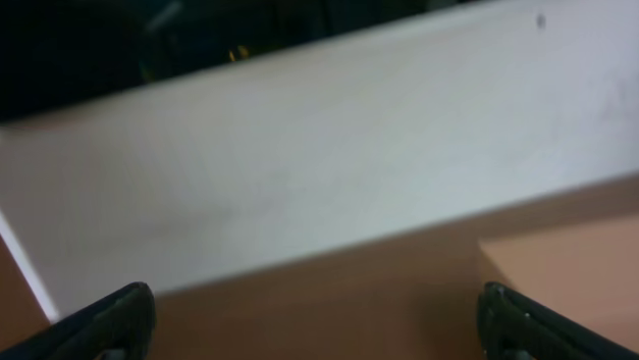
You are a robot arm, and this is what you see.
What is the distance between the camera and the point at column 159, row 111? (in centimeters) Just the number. 58.2
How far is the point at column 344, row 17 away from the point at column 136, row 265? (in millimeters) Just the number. 615
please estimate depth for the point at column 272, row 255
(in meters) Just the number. 0.665
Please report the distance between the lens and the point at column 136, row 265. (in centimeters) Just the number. 65.2
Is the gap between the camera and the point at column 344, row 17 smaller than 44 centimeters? No
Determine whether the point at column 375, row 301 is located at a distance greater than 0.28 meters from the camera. Yes
